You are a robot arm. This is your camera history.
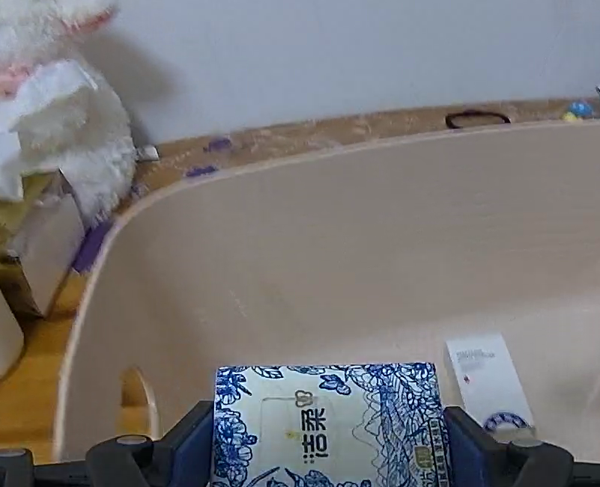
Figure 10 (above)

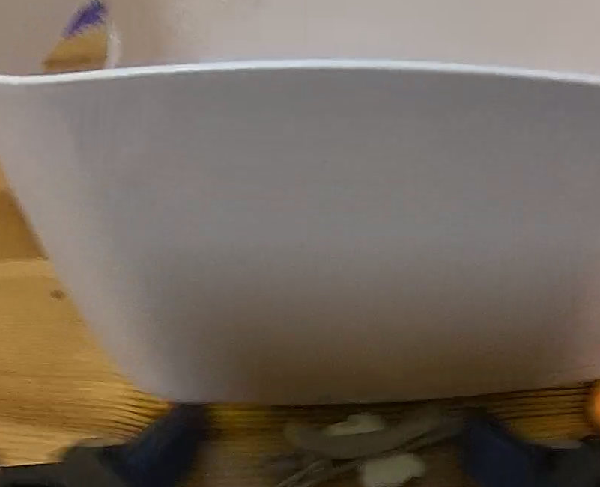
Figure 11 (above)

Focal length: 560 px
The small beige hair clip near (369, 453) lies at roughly 14.6 cm from the camera.
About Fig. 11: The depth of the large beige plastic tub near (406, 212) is 9.0 cm.
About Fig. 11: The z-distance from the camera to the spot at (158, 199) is 8.8 cm.
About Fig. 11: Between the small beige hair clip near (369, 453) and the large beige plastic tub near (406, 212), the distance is 8.4 cm.
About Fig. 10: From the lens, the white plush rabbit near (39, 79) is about 37.4 cm away.
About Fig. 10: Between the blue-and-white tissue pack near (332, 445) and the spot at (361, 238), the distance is 13.4 cm.
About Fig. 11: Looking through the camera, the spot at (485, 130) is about 7.6 cm away.
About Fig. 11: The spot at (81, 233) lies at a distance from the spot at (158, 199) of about 2.0 cm.
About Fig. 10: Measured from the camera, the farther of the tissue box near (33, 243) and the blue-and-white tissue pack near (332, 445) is the tissue box.
